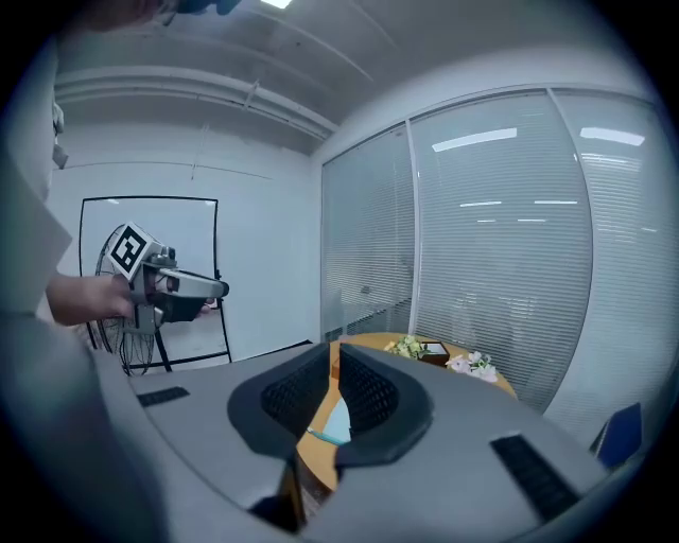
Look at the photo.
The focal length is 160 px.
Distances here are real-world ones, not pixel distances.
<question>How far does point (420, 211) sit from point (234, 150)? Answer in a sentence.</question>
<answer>A straight line from point (234, 150) to point (420, 211) would be 1.96 meters long.</answer>
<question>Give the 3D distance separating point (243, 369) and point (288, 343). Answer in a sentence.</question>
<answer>distance from point (243, 369) to point (288, 343) is roughly 2.12 meters</answer>
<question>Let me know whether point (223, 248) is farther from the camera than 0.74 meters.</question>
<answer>Yes.</answer>
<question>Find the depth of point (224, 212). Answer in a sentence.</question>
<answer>Along the camera's viewing axis, point (224, 212) is 1.37 meters out.</answer>
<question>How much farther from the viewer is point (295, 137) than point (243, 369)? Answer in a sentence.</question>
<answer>Subtracting the depth of point (243, 369) from that of point (295, 137) gives 1.74 meters.</answer>
